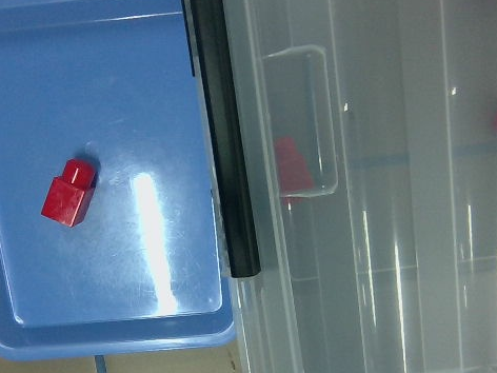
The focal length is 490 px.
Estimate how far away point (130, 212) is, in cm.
46.7
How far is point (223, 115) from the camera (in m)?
0.27
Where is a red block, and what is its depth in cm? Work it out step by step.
Location: (72, 191)
Opposite edges: (60, 222), (82, 160)
Size in the image = √((82 - 60)² + (222 - 160)²) = 66 px
Real size ≈ 5.9 cm
Depth = focal length · real size / size in the image = 490 · 5.9 / 66 = 43.8 cm
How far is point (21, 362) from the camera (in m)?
0.51
